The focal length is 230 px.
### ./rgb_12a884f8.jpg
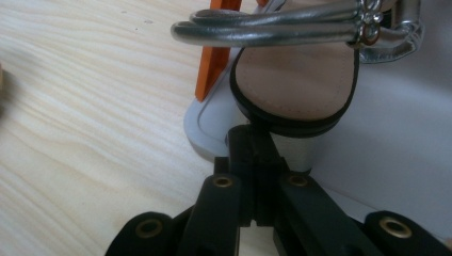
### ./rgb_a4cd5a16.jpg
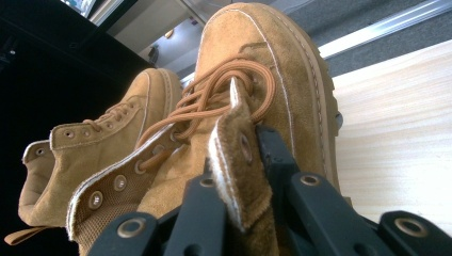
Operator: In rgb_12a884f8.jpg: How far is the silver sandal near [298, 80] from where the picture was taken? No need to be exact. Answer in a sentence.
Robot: The camera's distance to the silver sandal near [298, 80] comes out to 3 inches.
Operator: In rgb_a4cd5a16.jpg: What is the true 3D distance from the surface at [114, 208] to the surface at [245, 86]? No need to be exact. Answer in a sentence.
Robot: distance from the surface at [114, 208] to the surface at [245, 86] is roughly 4 inches
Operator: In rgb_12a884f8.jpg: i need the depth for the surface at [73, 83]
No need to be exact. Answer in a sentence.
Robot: In camera coordinates, the surface at [73, 83] has a depth of 7 inches.
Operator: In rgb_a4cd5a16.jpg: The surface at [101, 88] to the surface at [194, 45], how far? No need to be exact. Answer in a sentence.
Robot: The estimated distance from the surface at [194, 45] to the surface at [101, 88] is 40 inches.
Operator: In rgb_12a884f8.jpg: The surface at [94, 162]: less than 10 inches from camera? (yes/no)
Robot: Yes
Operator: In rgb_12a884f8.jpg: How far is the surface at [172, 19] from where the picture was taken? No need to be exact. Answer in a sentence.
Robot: The estimated depth of the surface at [172, 19] from the camera is 8 inches.
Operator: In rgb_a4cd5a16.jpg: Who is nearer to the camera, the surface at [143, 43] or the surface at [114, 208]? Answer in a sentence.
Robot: Out of the surface at [143, 43] and the surface at [114, 208], closest to the camera is the surface at [114, 208].
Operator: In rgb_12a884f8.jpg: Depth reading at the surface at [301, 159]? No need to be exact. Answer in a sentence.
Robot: The range from the camera to the surface at [301, 159] is 4 inches.
